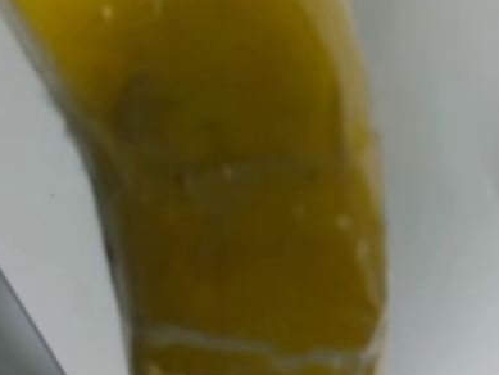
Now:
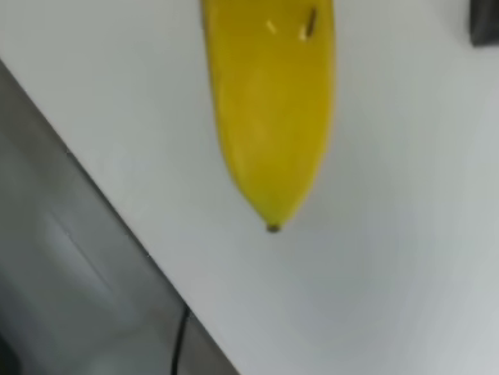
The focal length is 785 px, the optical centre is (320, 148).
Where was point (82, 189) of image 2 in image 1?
hidden
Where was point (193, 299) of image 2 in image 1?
out of view
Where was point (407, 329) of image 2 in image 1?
out of view
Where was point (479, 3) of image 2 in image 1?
out of view
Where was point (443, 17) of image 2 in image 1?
out of view
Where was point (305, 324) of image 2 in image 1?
out of view
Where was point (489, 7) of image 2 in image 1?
out of view
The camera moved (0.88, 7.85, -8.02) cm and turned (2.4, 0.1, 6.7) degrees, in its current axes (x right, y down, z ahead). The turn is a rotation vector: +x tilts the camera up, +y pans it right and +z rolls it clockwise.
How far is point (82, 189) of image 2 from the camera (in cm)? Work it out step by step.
Match in image 1: hidden, so can't triangulate
Depth by eye: about 48.8 cm
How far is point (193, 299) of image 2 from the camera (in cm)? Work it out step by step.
Match in image 1: out of view, so can't triangulate
Depth by eye: about 38.1 cm
